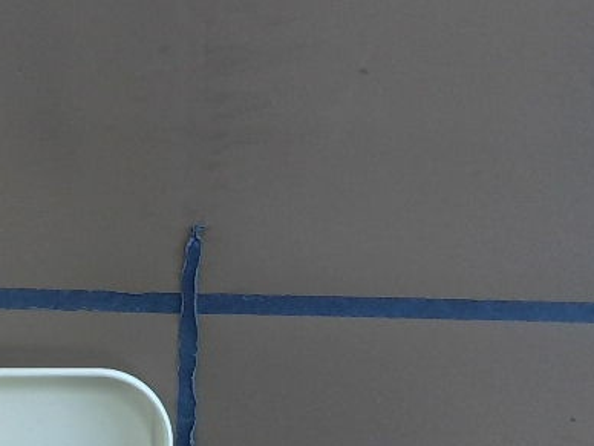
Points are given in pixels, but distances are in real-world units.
est. distance the point at (544, 298) to the point at (215, 373): 16 cm
the point at (573, 123) depth from viewpoint: 35 cm
distance camera to the point at (92, 11): 32 cm
the point at (215, 373) depth from viewpoint: 34 cm
the point at (366, 426) distance to camera: 35 cm
